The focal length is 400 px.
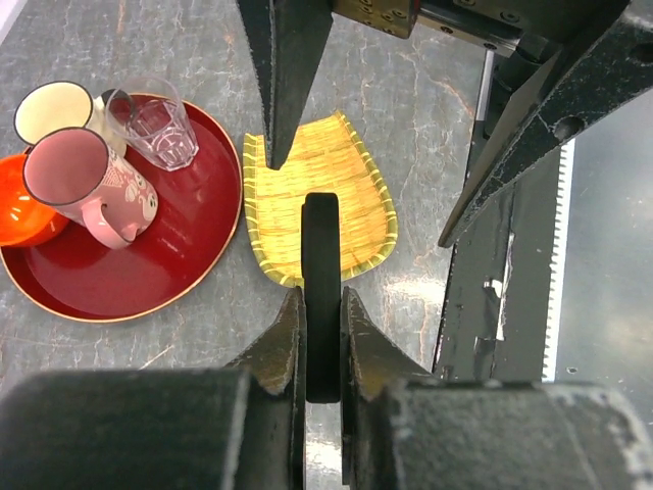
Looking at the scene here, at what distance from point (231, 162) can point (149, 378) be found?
1.661ft

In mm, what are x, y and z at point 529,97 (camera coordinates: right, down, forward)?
(67, -51, 135)

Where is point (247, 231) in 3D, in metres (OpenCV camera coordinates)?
(-0.105, -0.019, 0.494)

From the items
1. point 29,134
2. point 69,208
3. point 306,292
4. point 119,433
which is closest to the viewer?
point 119,433

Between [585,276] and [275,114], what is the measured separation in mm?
443

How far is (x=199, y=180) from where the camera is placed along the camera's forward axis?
1.683ft

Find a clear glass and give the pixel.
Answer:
(153, 123)

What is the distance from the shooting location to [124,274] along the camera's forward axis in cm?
47.9

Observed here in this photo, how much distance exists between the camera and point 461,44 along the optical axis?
56.8cm

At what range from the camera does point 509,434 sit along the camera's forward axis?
3.2 cm

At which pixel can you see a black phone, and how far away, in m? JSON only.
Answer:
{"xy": [320, 265], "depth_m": 0.132}

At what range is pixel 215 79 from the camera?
0.563 meters

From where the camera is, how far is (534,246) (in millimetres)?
475

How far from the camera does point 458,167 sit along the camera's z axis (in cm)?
51.1

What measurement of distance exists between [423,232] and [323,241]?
370 mm

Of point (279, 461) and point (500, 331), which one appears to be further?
point (500, 331)

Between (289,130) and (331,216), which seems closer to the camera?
(331,216)

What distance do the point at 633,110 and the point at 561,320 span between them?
30.8cm

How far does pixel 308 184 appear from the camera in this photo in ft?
1.632
